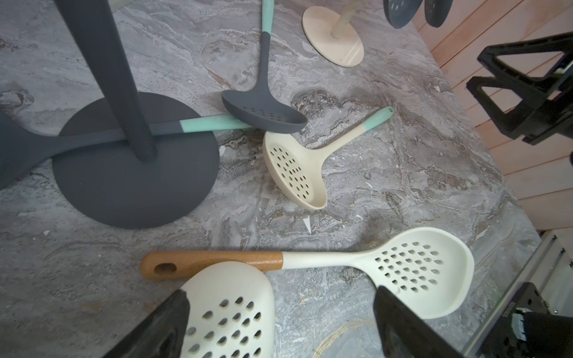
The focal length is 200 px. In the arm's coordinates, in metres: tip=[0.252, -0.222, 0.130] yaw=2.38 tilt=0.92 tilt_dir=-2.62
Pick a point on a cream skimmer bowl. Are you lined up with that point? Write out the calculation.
Cream skimmer bowl: pixel (229, 310)
Where the gripper would land if lowered straight down: (245, 286)
Gap right in the picture ≈ -0.012 m
Gap up in the picture ≈ -0.015 m
Picture right, in the arm's axes = (cos(yaw), sin(yaw)) = (cos(2.38), sin(2.38)) = (-0.724, 0.690)
Picture up, in the arm's axes = (-sin(yaw), cos(yaw)) = (-0.690, -0.724)
Move = gap right × picture right + gap up × picture up = -0.012 × (-0.724, 0.690) + (-0.015) × (-0.690, -0.724) = (0.019, 0.003) m
Target = tip + move = (0.252, -0.222) + (0.019, 0.003) = (0.271, -0.219) m
Distance to move = √(0.019² + 0.003²) = 0.019 m
Lined up (within 0.02 m)? 0.019 < 0.02, so yes
